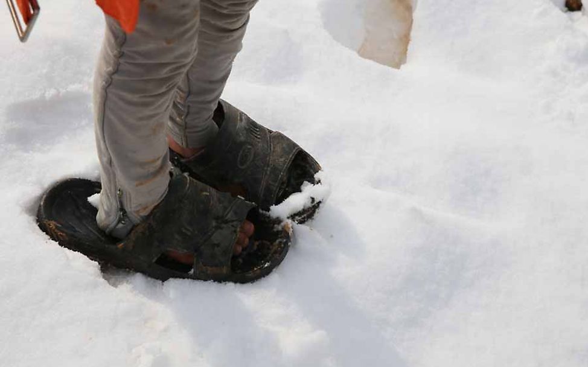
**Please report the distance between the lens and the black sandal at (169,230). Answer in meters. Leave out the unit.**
0.875

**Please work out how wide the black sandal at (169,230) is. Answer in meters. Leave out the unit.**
0.102

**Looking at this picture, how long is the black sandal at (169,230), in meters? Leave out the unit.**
0.245

